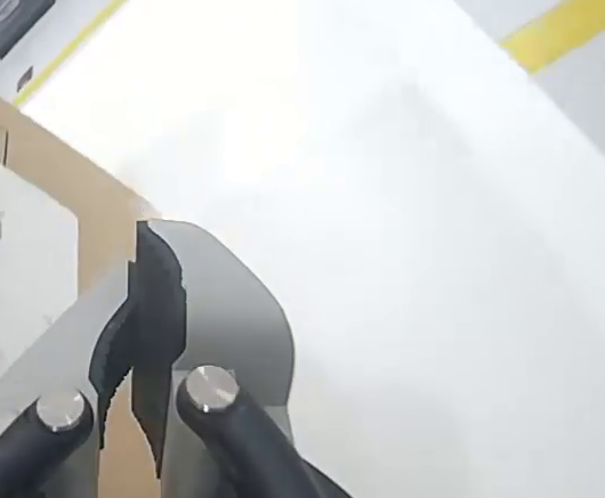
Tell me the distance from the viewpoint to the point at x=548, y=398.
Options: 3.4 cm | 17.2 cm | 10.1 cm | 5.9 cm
17.2 cm
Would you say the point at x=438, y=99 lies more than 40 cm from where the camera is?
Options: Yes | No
No
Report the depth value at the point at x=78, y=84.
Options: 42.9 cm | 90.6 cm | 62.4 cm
42.9 cm
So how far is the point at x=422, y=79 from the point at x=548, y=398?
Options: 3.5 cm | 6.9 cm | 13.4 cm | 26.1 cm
13.4 cm
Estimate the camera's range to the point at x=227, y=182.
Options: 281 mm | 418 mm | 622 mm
281 mm
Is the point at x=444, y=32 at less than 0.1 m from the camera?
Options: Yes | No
No
